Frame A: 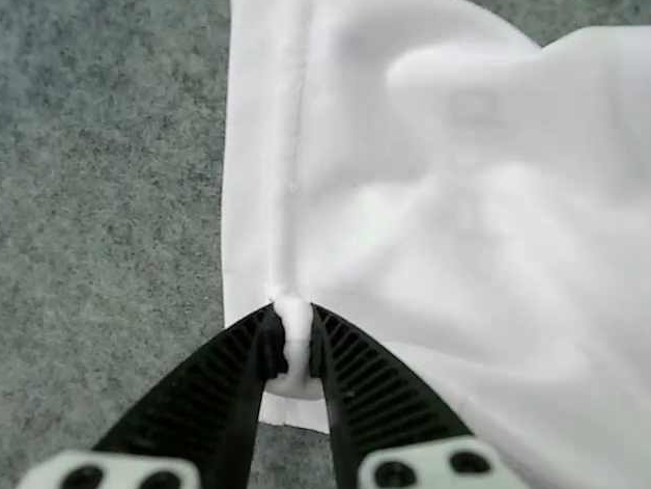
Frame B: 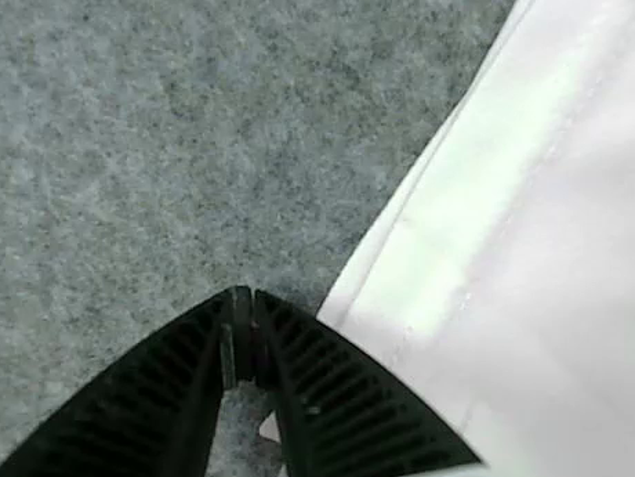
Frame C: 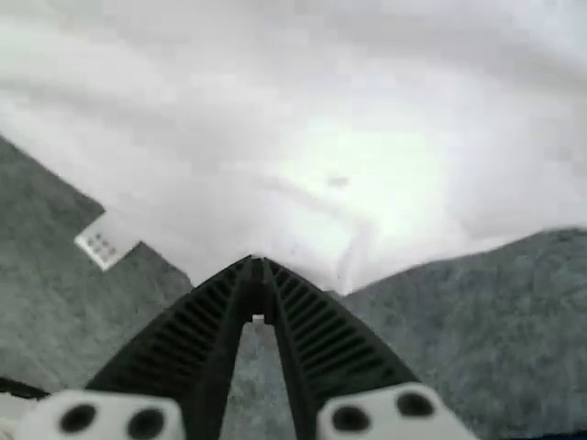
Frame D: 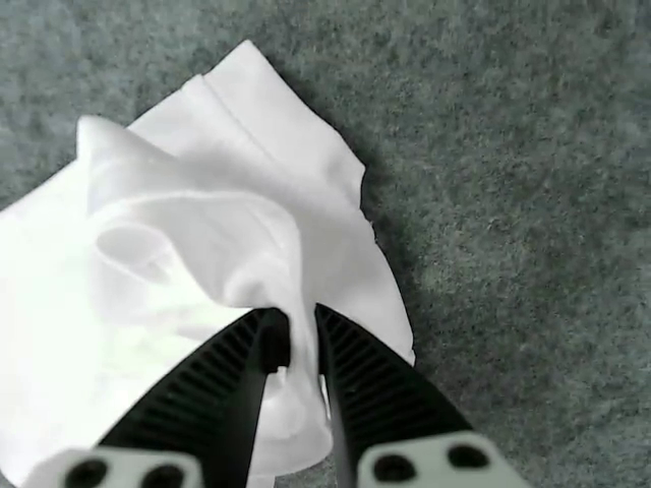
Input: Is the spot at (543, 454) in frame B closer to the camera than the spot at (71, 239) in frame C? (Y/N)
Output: Y
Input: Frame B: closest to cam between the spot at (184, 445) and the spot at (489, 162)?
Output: spot at (184, 445)
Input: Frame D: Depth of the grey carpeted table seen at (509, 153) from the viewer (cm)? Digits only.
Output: 16.1
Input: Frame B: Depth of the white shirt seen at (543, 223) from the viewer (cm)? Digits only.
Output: 12.5
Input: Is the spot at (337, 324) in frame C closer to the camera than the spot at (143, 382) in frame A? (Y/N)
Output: Y
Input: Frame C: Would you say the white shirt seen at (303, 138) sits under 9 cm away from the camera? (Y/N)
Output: N
